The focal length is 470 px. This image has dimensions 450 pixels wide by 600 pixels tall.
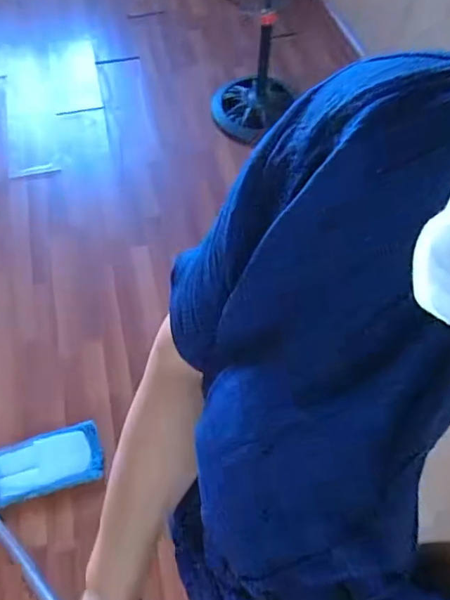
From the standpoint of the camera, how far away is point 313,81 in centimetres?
191.6

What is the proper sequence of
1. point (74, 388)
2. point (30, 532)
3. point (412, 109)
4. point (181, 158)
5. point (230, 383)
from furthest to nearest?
point (181, 158) → point (74, 388) → point (30, 532) → point (230, 383) → point (412, 109)

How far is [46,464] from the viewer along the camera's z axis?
1246mm

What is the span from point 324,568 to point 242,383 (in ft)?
0.303

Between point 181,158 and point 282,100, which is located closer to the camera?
point 282,100

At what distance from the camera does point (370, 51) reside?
1.579m

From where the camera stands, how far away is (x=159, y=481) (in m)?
0.423

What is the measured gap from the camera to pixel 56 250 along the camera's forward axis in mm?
1742

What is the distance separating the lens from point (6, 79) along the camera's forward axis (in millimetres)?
1777

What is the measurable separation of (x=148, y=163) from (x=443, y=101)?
6.317 feet

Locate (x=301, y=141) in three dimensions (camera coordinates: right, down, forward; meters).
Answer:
(0.036, -0.075, 0.220)

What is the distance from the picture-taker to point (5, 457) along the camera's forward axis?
4.052 ft

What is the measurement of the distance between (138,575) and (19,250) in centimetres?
151.1

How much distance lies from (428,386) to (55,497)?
48.66 inches

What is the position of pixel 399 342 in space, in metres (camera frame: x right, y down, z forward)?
(0.077, 0.018, 0.218)

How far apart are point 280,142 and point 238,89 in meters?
1.738

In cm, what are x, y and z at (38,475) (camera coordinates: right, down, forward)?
(-47.5, 44.0, 123.4)

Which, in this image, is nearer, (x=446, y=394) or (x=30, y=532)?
(x=446, y=394)

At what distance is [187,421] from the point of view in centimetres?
41.4

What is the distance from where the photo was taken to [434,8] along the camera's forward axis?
151.9cm

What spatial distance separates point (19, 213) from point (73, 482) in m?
0.985

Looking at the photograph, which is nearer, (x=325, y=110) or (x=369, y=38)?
(x=325, y=110)

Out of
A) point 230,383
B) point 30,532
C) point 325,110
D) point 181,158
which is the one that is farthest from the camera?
point 181,158
